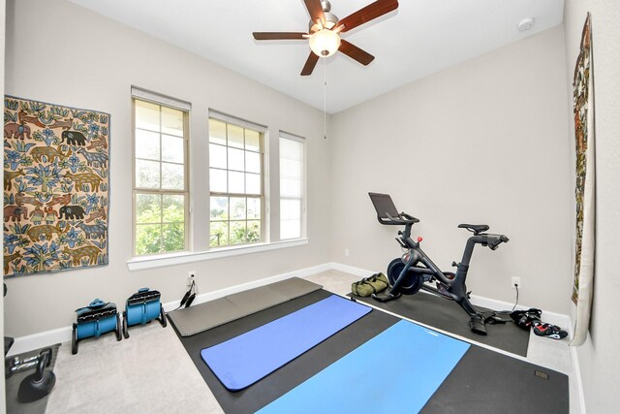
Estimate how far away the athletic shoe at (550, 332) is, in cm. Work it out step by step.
Edge pixels: (532, 327), (568, 334)
Actual size across the view ≈ 35.8 cm
Size in pixels = √((568 - 532)² + (334 - 327)²) = 37 px
Focal length ≈ 230 px
Distance from the camera = focal length · actual size / size in pixels = 230 · 35.8 / 37 = 222.5 cm
